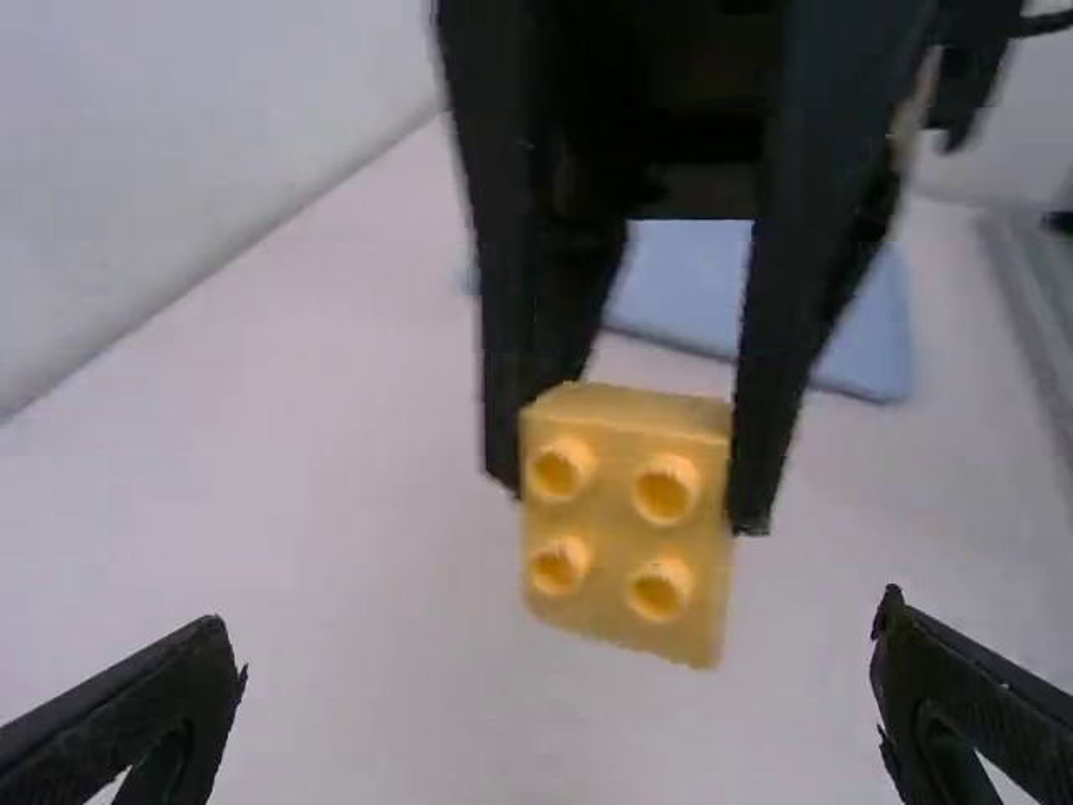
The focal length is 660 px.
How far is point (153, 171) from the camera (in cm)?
48.6
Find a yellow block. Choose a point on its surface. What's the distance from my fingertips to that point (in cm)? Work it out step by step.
Where the fingertips would meet: pixel (554, 646), depth: about 9.5 cm
Yellow block: pixel (611, 534), depth: about 9.5 cm
Forward = object depth - fingertip depth = 9.5 - 9.5 = 0.0 cm
Right of the fingertips: about 0.8 cm
Down from the fingertips: about -1.6 cm
Straight-line distance = sqrt(forward^2 + right^2 + down^2) = sqrt(0.0^2 + 0.8^2 + (-1.6)^2) = 1.8 cm
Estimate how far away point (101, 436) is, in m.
0.405
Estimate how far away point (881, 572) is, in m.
0.384
